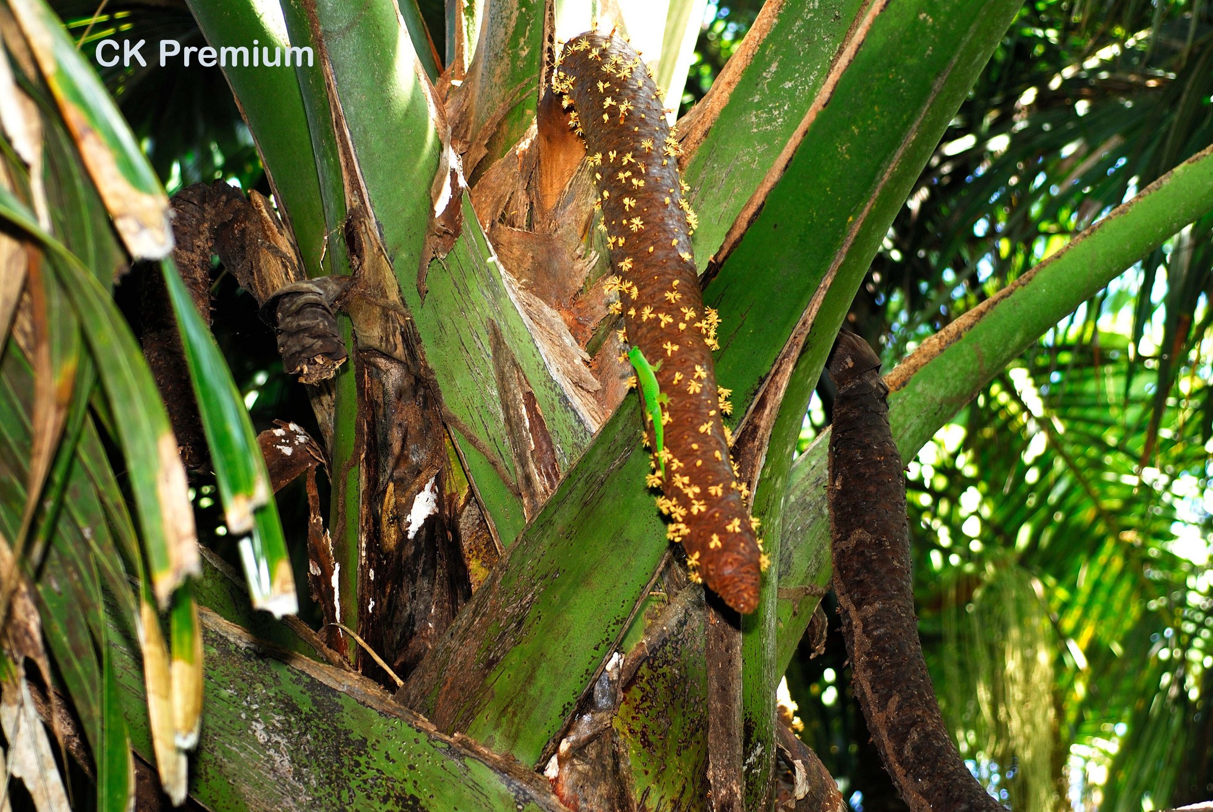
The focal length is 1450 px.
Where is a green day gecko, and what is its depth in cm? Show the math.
Pixel: (650, 398)
Endpoints: (638, 347), (664, 477)
Span in the image = √((664 - 638)² + (477 - 347)²) = 133 px
Real span ≈ 14.0 cm
Depth = focal length × real span / span in the image = 1450 × 14.0 / 133 = 152.6 cm
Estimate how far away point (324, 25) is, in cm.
191.6
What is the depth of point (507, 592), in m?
1.743
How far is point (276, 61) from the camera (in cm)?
206.7
